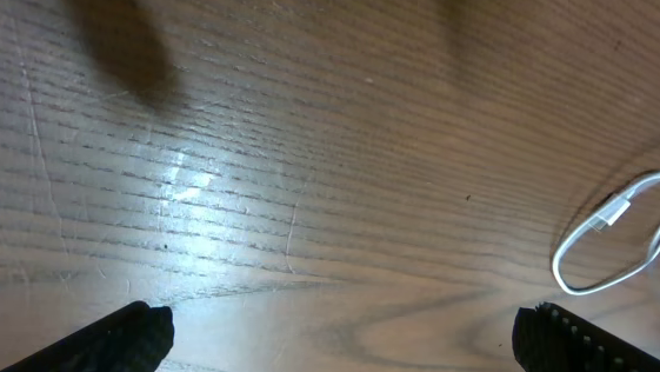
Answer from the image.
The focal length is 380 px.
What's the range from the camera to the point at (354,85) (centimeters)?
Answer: Approx. 13.8 cm.
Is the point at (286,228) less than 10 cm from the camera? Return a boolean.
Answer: False
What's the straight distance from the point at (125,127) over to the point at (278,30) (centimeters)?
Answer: Approx. 5.8 cm.
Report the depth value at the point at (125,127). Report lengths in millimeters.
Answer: Approx. 124 mm.
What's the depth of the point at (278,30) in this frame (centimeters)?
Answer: Approx. 12.1 cm.
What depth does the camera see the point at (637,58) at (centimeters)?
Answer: Approx. 16.9 cm.
